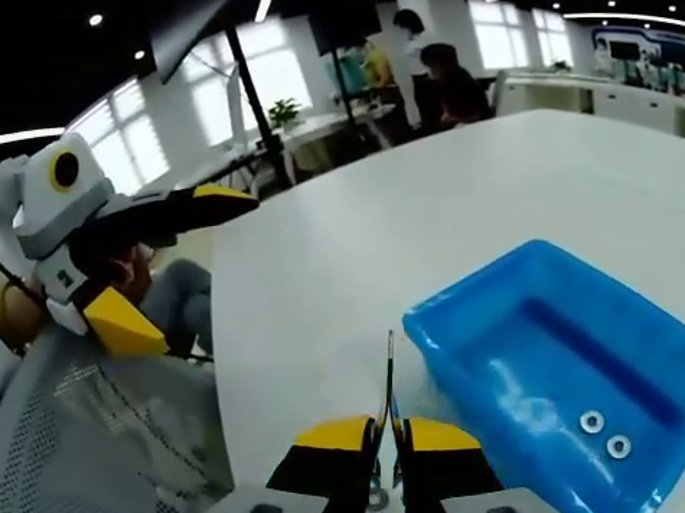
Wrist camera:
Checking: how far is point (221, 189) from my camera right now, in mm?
I'd say 205mm.
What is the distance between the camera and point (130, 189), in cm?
The camera is 342.9cm from point (130, 189).
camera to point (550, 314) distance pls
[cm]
The depth is 18.3cm.
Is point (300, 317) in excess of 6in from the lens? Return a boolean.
true
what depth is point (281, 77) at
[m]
The depth is 3.609m.
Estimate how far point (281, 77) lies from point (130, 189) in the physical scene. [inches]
101.5in
